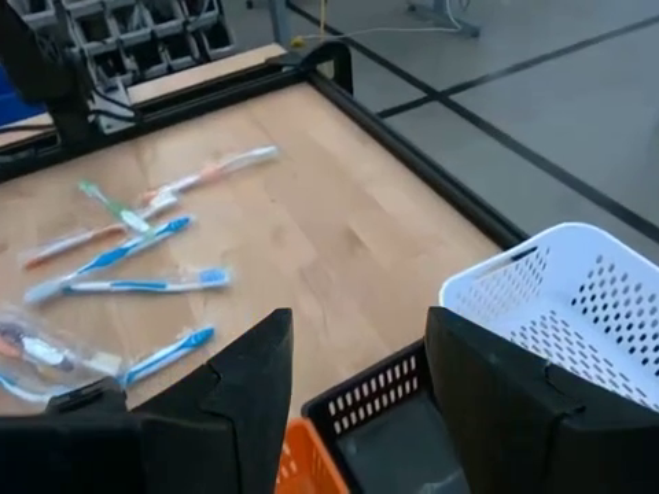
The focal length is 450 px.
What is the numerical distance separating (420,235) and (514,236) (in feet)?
0.30

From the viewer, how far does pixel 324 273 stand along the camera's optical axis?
44.6cm

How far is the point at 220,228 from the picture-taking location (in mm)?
505

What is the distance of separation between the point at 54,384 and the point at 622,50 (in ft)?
10.20

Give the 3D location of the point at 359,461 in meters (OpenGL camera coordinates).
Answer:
(0.021, -0.154, -0.317)

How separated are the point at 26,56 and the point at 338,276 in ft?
1.49

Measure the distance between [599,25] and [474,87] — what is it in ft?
3.64

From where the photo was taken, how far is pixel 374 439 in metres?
0.33

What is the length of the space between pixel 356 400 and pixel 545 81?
2520 millimetres

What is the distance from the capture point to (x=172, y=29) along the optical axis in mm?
2041

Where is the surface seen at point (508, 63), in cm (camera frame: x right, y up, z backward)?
(101.3, 103.8, -253.3)

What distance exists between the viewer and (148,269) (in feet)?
1.54

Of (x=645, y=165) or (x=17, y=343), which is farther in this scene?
(x=645, y=165)

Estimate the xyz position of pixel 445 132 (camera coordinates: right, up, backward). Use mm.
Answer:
(543, 539, -2100)

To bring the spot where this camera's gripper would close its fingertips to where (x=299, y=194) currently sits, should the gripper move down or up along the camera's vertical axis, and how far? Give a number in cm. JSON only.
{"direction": "up", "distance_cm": 8.3}

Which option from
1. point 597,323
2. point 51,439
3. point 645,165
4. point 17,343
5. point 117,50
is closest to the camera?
point 51,439

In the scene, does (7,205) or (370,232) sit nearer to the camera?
(370,232)

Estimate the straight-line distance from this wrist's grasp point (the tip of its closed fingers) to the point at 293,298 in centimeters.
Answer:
32.2

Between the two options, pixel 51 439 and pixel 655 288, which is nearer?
pixel 51 439

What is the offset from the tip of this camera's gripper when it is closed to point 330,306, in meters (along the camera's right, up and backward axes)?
(-0.007, -0.037, -0.308)

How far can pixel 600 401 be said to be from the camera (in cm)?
6.2

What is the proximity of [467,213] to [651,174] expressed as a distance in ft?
5.72

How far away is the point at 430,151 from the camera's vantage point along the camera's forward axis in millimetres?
2003

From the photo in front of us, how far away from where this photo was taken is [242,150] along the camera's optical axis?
2.012 feet

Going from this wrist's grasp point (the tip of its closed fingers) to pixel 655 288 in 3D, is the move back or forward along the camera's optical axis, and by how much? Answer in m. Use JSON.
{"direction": "forward", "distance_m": 0.203}

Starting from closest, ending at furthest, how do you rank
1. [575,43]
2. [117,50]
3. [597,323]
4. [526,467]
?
[526,467] → [597,323] → [117,50] → [575,43]

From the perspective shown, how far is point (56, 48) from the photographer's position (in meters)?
0.55
